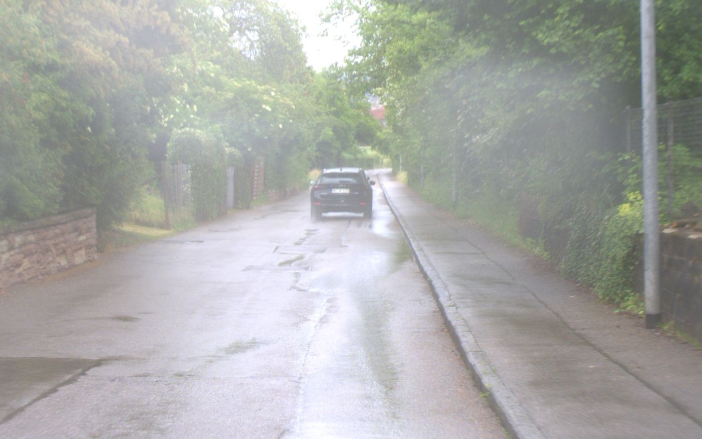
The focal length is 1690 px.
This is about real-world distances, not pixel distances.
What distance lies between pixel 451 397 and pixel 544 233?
49.6 feet

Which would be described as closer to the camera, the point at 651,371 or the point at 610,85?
the point at 651,371

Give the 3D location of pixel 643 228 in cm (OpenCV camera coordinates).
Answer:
(280, 8, 1627)

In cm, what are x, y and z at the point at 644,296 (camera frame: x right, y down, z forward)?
(275, 71, 1595)

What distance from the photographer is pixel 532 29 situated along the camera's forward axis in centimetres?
1768

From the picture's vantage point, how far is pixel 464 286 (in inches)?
794

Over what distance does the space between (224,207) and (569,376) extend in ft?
115

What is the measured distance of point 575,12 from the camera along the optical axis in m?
17.7

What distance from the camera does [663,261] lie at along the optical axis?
46.4 feet

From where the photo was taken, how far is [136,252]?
29918mm

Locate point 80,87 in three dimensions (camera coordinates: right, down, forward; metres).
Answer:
(-3.60, -1.75, 22.41)

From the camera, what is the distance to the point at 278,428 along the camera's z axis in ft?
33.5

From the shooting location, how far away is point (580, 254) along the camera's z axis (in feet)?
70.3

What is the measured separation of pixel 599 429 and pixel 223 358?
5619mm

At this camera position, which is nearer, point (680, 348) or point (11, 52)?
point (680, 348)

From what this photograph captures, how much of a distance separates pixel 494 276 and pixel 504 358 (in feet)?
30.0

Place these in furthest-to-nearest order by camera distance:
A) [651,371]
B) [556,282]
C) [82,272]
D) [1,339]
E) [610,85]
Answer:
1. [82,272]
2. [556,282]
3. [610,85]
4. [1,339]
5. [651,371]

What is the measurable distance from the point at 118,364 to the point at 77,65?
8.80 metres

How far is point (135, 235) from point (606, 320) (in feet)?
59.2

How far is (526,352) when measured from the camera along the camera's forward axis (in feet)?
43.4

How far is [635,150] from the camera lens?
19.0 meters

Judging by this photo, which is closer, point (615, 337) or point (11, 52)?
point (615, 337)

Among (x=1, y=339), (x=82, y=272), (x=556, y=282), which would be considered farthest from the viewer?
(x=82, y=272)
